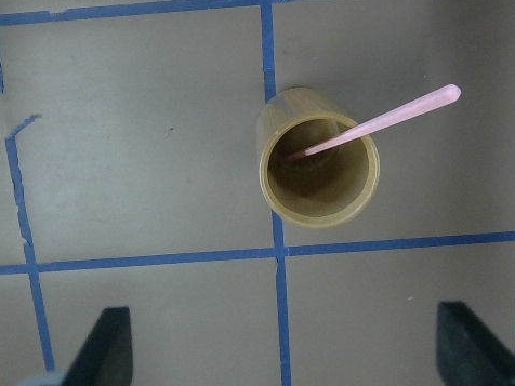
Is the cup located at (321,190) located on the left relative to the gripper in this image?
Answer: Nope.
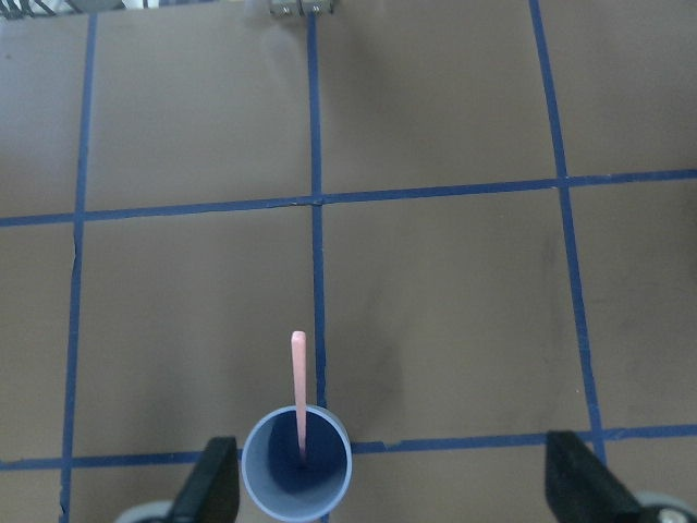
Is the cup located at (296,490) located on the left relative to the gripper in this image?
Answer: Yep.
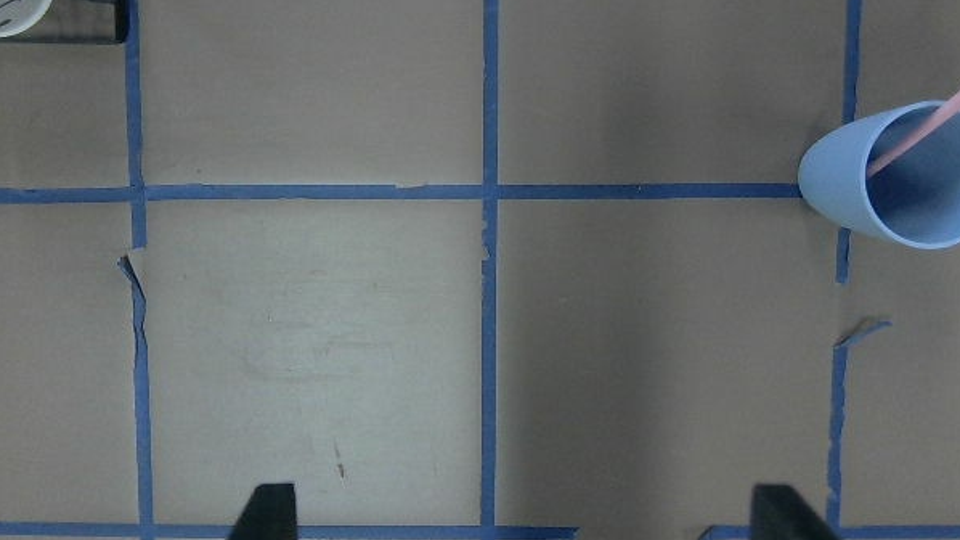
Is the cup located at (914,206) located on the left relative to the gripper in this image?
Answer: Nope.
